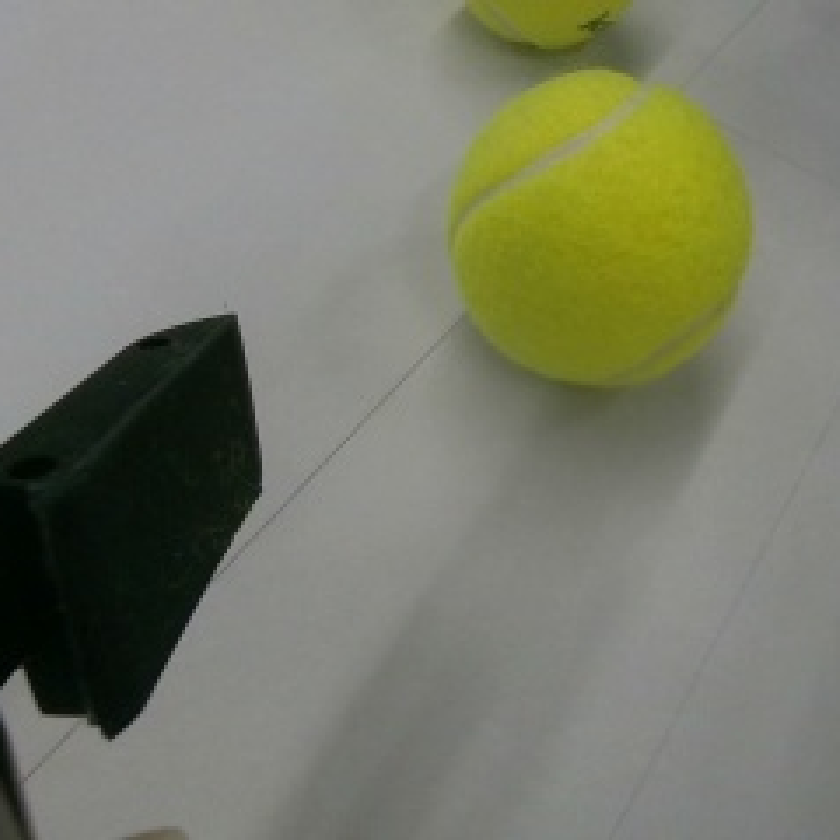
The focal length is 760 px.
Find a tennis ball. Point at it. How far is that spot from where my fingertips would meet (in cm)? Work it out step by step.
Where the fingertips would meet: pixel (568, 387), depth ≈ 10.8 cm
Tennis ball: pixel (600, 208), depth ≈ 14.1 cm
Ahead = object depth - fingertip depth = 14.1 - 10.8 = 3.3 cm
Right of the fingertips ≈ 0.7 cm
Down from the fingertips ≈ -3.5 cm
Straight-line distance = √(ahead² + right² + down²) = √(3.3² + 0.7² + (-3.5)²) = 4.9 cm
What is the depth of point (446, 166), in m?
0.224
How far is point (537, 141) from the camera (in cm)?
14.7
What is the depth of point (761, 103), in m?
0.258
